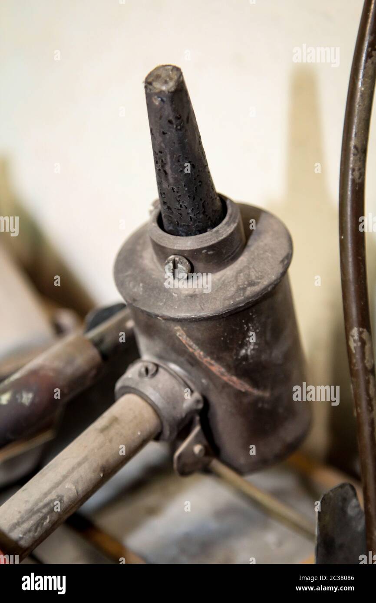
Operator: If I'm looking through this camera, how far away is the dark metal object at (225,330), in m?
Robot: Close to 0.331 m.
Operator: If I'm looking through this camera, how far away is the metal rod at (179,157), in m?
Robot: Close to 0.310 m.
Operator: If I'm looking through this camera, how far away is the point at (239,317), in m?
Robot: Close to 0.329 m.
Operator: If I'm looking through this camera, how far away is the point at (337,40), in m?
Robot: Close to 0.353 m.
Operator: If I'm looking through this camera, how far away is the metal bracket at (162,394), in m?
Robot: Close to 0.347 m.
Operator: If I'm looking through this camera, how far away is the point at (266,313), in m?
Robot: Close to 0.336 m.
